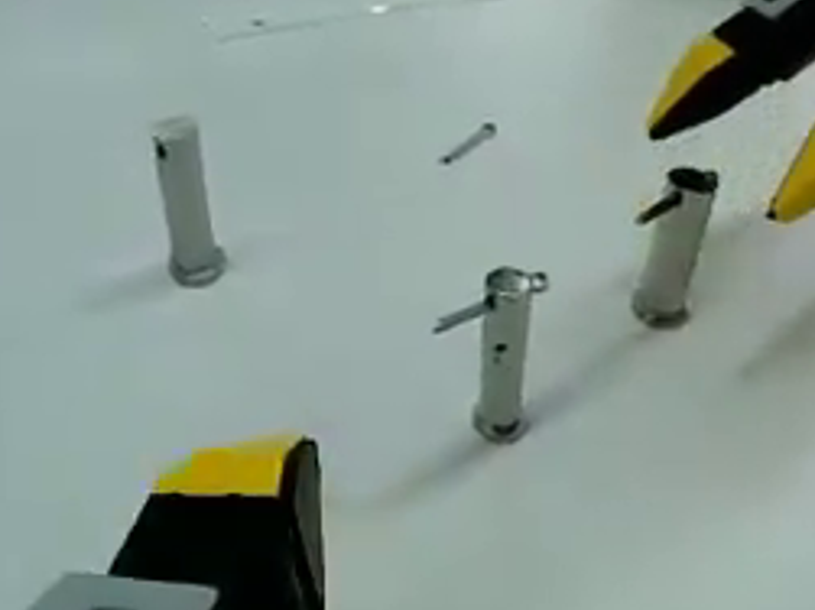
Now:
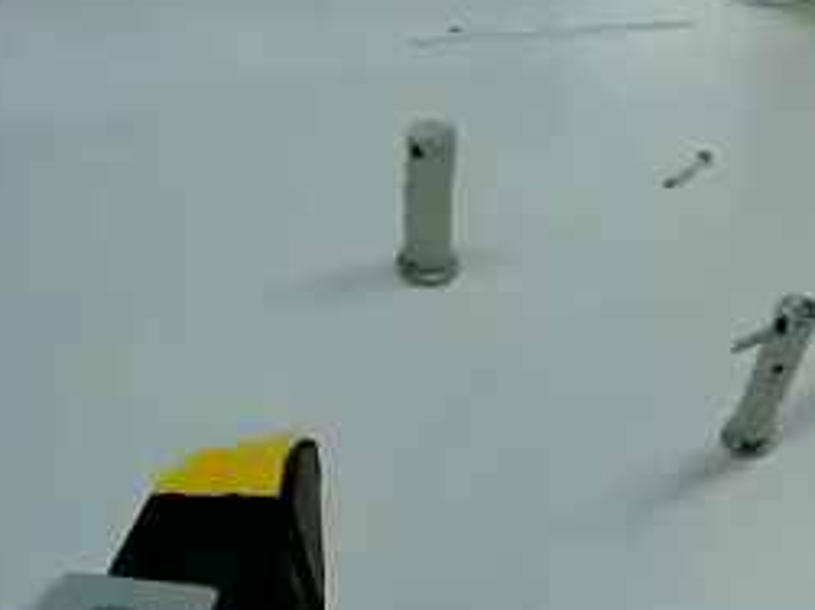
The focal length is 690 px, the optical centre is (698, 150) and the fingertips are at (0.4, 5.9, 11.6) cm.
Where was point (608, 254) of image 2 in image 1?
[372, 238]
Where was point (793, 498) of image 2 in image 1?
[554, 482]
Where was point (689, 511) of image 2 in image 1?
[441, 502]
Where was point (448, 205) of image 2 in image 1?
[203, 202]
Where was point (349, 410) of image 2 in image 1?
[115, 418]
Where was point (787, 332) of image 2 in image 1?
[498, 308]
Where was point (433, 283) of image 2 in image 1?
[200, 284]
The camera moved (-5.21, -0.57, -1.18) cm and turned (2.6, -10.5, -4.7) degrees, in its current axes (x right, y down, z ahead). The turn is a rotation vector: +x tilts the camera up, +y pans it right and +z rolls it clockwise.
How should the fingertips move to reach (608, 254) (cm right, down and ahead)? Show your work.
Same point in image 1: (372, 238)
Lens distortion: too large to triangulate
Depth ≈ 31.2 cm
Right of the camera = (x - centre x) · depth / focal length = (608 - 698) · 31.2 / 690 = -4.1 cm
Down from the camera = (y - centre y) · depth / focal length = (254 - 150) · 31.2 / 690 = 4.7 cm
From the fingertips = (right, down, depth) - fingertips = (-4.1, 4.7, 31.2) - (0.4, 5.9, 11.6) = (-4.5, -1.2, 19.6) cm
Between the fingers? no
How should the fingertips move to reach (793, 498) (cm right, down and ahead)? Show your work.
Same point in image 1: (554, 482)
Lens distortion: too large to triangulate
Depth ≈ 21.0 cm
Right of the camera ≈ 3.2 cm
Down from the camera ≈ 11.7 cm
From the fingertips = (right, down, depth) - fingertips = (3.2, 11.7, 21.0) - (0.4, 5.9, 11.6) = (2.8, 5.8, 9.4) cm
Between the fingers? no
